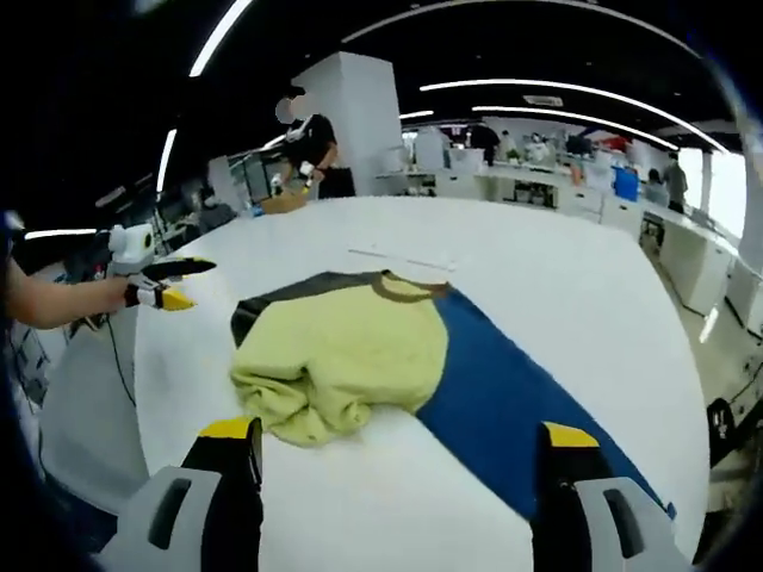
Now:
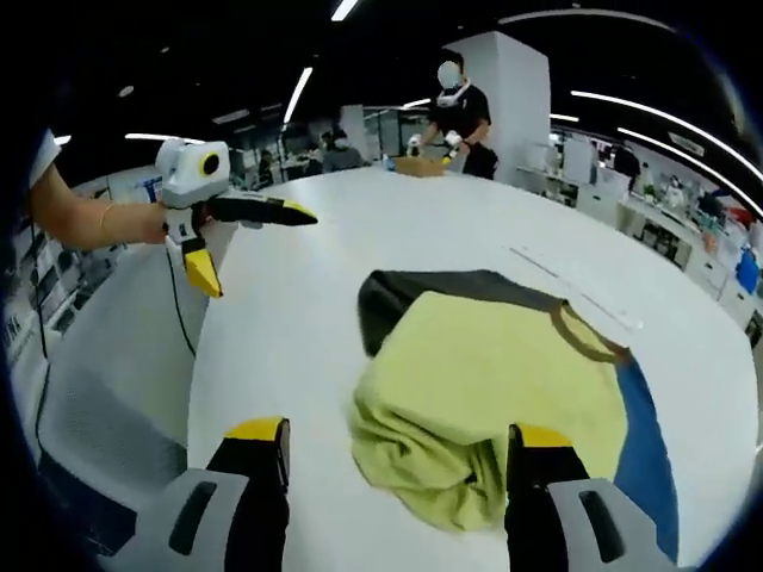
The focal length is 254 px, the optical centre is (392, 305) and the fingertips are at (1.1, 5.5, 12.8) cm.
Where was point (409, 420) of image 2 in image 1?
[261, 376]
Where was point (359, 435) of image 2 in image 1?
[241, 403]
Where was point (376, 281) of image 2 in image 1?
[240, 309]
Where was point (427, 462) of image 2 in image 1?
[277, 398]
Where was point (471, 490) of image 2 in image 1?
[310, 407]
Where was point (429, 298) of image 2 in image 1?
[274, 306]
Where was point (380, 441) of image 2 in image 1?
[249, 397]
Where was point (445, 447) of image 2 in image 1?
[286, 385]
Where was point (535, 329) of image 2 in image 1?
[359, 298]
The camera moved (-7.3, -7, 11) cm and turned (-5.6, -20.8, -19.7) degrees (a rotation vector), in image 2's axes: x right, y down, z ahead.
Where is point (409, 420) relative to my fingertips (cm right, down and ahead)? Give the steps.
Match in image 1: (261, 376)
Lens distortion: significant, but it mostly cancels in the depth
With the camera's turn undone = (261, 376) rotated by (5.6, 20.8, 19.7) degrees = (353, 316)
Disparity in y = 316 − 420 = -104 px
Pixels from centre = 316 − 305 = 11 px
Depth = (focal length × move down − pixels from centre × move ahead) ÷ disparity = (254 × (-7) − 11 × 11) ÷ (-104) = (-1778 − 121) ÷ (-104) = -1899 ÷ (-104) = 18.3 cm
Right of the camera ≈ 1.3 cm
Down from the camera ≈ 9.0 cm
From the fingertips = (right, down, depth) − fingertips = (1.3, 9.0, 18.3) − (1.1, 5.5, 12.8) = (0.2, 3.5, 5.5) cm
Between the fingers? no
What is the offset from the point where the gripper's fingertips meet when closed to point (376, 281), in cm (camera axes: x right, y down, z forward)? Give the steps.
Match in image 1: (240, 309)
Lens distortion: too large to triangulate
Depth ≈ 35.0 cm
Right of the camera = (x − centre x) × depth ÷ focal length = (376 − 392) × 35.0 ÷ 254 = -2.2 cm
Down from the camera = (y − centre y) × depth ÷ focal length = (281 − 305) × 35.0 ÷ 254 = -3.3 cm
From the fingertips = (right, down, depth) − fingertips = (-2.2, -3.3, 35.0) − (1.1, 5.5, 12.8) = (-3.3, -8.8, 22.2) cm
Between the fingers? no
